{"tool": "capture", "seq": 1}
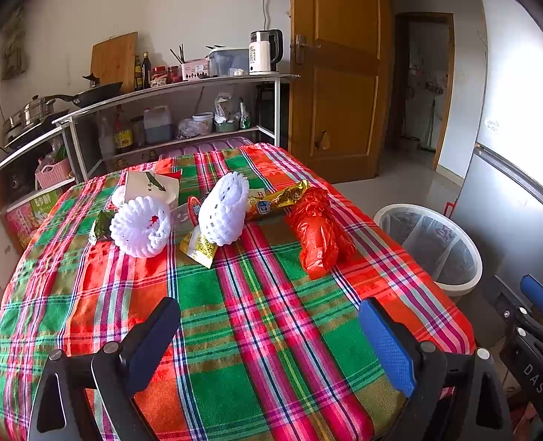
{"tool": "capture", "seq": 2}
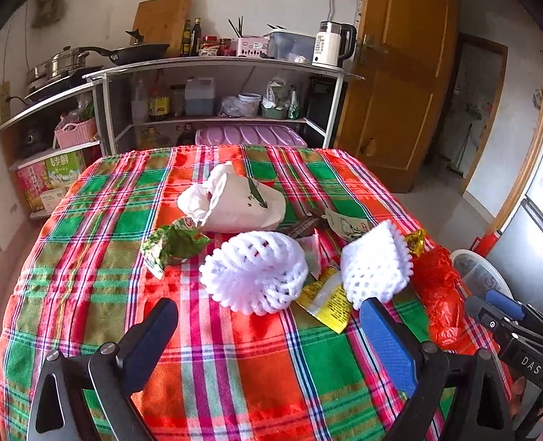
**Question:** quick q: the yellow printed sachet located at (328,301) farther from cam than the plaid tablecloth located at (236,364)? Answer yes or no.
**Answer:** Yes.

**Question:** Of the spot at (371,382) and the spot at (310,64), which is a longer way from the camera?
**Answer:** spot at (310,64)

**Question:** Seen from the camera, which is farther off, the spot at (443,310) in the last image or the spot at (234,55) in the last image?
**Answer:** spot at (234,55) in the last image

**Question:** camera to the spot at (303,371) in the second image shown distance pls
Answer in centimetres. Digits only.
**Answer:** 14.3

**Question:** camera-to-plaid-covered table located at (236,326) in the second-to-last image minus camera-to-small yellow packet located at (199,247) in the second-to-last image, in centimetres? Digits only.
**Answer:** -6.3

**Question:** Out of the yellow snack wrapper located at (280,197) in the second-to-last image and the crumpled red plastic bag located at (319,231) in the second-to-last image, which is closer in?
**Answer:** crumpled red plastic bag

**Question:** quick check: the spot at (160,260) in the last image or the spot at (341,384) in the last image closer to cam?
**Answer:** spot at (341,384) in the last image

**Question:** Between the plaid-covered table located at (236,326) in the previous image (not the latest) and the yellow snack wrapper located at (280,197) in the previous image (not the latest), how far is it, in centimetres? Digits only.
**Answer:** 17.1

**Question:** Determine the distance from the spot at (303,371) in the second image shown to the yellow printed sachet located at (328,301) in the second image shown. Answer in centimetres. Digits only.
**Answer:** 6.4

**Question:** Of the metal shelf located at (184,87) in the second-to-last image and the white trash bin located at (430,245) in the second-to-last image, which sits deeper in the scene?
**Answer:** metal shelf

